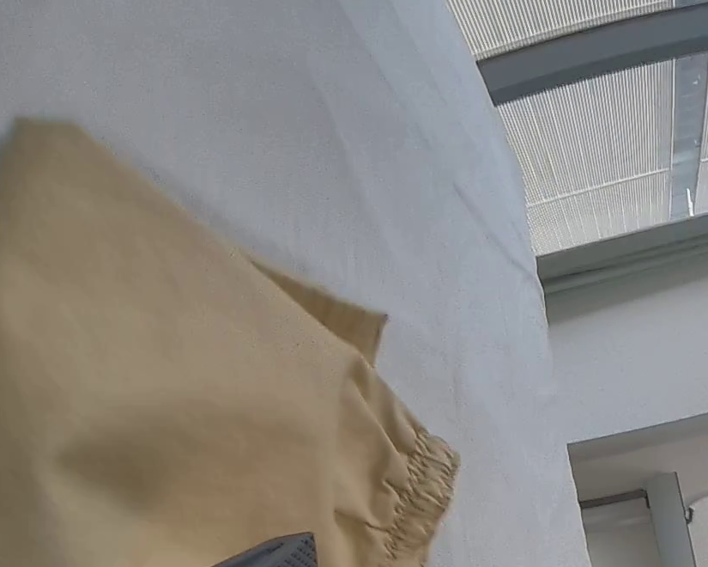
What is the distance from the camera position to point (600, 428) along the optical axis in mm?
1668

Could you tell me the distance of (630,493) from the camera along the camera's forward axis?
75.32 inches

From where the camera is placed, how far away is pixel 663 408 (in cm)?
153.3

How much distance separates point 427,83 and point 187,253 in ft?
1.860

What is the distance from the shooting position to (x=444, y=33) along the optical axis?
84.5 centimetres

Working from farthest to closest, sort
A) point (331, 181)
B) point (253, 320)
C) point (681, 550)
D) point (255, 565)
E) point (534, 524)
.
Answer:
point (681, 550) > point (534, 524) > point (331, 181) > point (253, 320) > point (255, 565)

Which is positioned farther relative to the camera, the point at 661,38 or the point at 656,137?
the point at 656,137

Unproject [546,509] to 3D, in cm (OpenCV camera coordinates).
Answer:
(27.8, 35.4, 59.2)

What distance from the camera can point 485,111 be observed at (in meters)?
1.069

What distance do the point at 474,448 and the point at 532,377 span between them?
408mm

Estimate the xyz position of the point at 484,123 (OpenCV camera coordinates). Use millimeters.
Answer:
(293, -390, 1013)

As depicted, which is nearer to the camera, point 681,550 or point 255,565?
point 255,565

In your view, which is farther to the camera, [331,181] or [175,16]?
[331,181]

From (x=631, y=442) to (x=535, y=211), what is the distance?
3.985 feet

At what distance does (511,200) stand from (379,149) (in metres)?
0.792

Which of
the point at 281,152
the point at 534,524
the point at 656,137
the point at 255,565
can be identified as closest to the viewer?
the point at 255,565

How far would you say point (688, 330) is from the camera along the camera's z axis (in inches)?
61.52

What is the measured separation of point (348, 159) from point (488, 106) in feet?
3.122

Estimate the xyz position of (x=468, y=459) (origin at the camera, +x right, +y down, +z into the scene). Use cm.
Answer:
(10.3, 16.9, 39.9)

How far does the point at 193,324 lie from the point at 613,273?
2.037 meters

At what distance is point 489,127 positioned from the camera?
1081 mm

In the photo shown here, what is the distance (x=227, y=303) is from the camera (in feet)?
0.537

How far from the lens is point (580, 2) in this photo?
107.9 centimetres
